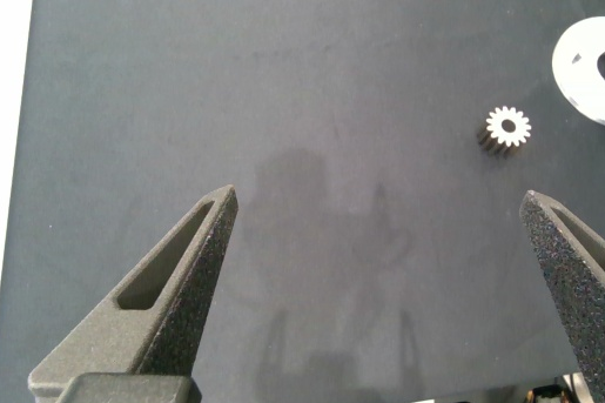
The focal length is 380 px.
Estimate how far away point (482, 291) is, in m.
0.34
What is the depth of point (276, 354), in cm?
31.0
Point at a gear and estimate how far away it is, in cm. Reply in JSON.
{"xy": [505, 133], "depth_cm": 35.7}
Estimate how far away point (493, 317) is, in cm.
33.0
